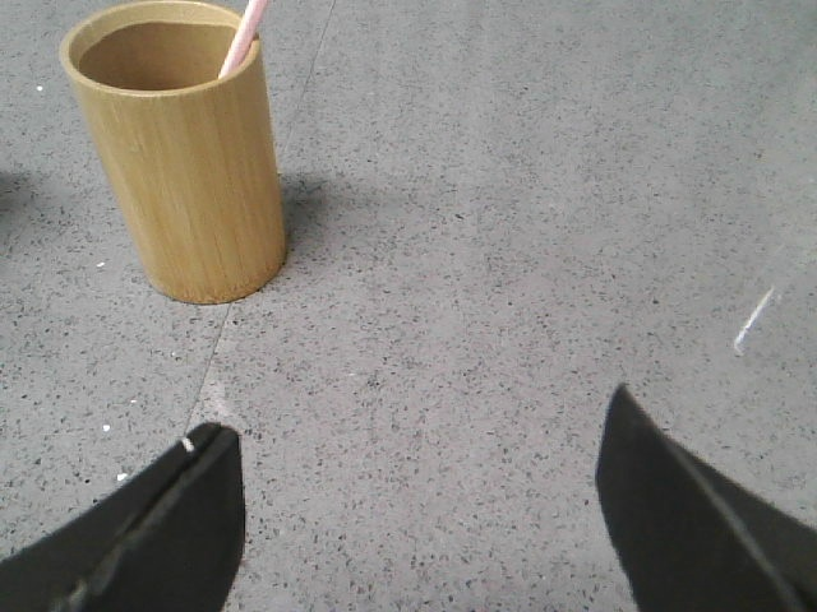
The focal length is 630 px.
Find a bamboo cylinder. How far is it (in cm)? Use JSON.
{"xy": [183, 134], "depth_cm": 26.5}
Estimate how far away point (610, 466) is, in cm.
10.9
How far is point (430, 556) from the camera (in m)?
0.265
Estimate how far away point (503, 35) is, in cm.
55.6
